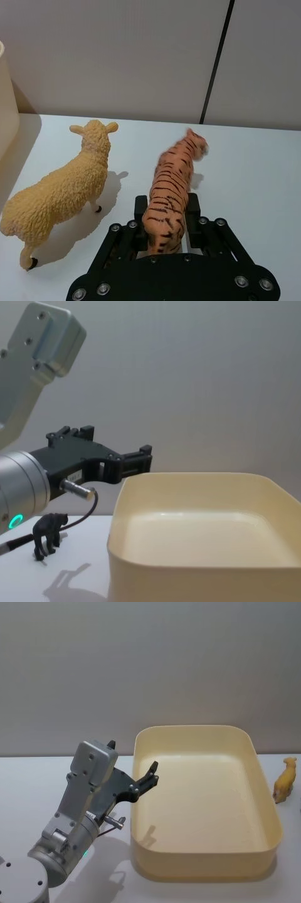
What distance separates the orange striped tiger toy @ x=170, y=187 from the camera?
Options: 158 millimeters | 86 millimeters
158 millimeters
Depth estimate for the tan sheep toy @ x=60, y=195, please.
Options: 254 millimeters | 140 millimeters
140 millimeters
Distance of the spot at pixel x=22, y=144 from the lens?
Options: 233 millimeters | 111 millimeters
233 millimeters
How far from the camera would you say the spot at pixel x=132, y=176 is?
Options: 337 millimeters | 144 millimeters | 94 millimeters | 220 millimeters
220 millimeters
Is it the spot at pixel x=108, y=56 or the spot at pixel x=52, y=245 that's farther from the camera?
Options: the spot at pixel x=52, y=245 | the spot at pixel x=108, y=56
the spot at pixel x=108, y=56
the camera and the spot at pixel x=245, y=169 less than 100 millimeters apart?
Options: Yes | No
No
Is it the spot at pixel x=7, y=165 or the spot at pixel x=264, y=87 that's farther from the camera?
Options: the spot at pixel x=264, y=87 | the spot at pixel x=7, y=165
the spot at pixel x=264, y=87
